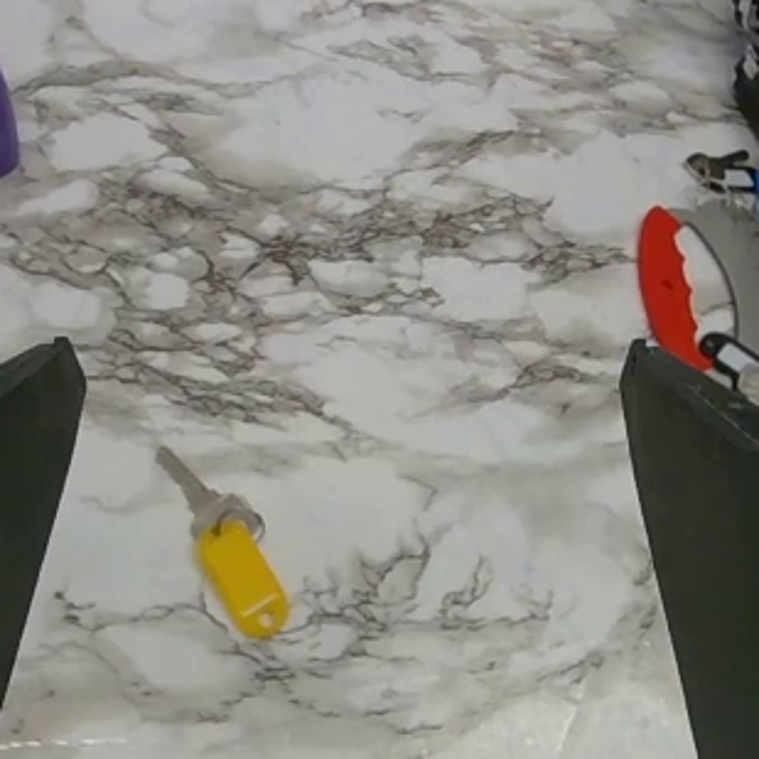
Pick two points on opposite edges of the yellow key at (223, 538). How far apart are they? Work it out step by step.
Actual span ≈ 2.7 cm
Endpoints: (197, 549), (260, 523)
Span in the image = √((260 - 197)² + (549 - 523)²) = 68 px
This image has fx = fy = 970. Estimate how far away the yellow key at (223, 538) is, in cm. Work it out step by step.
Distance = focal length · actual span / span in the image = 970 · 2.7 / 68 = 38.5 cm
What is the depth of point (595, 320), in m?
0.503
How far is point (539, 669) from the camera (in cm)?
38.4
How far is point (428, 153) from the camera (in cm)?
55.1
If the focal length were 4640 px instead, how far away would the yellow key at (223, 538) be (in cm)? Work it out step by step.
Distance = focal length · actual span / span in the image = 4640 · 2.7 / 68 = 184.2 cm
